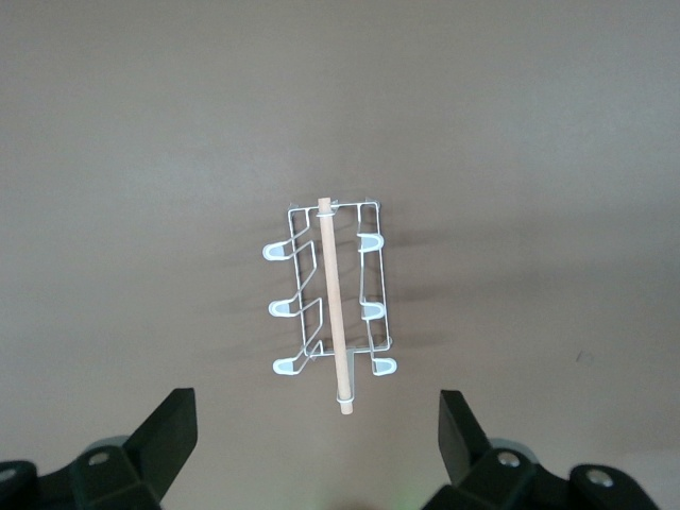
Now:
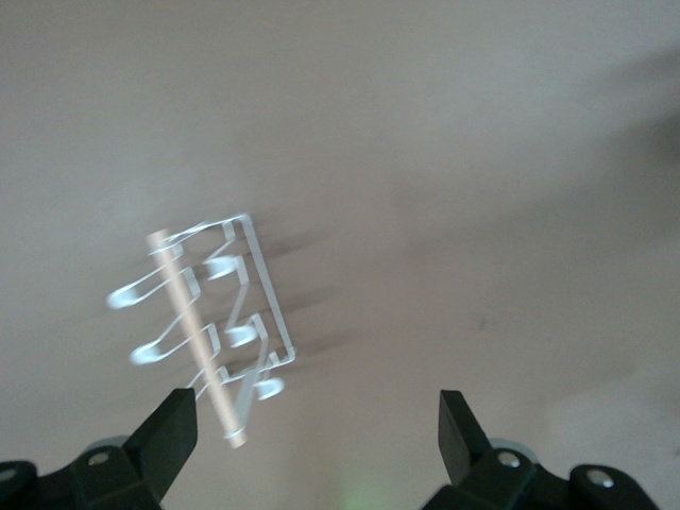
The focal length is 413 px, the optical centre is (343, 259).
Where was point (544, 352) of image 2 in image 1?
[637, 399]
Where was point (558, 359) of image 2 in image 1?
[650, 410]
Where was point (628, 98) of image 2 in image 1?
out of view
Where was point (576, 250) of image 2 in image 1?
out of view
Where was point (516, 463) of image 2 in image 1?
on the gripper
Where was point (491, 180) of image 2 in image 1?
[621, 215]
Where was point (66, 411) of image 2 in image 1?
[172, 348]
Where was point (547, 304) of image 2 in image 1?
[651, 351]
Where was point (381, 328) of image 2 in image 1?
[478, 338]
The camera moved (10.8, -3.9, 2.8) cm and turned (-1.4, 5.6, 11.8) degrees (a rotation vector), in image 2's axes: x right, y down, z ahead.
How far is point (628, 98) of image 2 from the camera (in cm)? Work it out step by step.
In image 1: out of view, so can't triangulate
Estimated depth ≈ 60.6 cm
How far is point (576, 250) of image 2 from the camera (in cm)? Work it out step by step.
In image 1: out of view, so can't triangulate
Estimated depth ≈ 64.1 cm
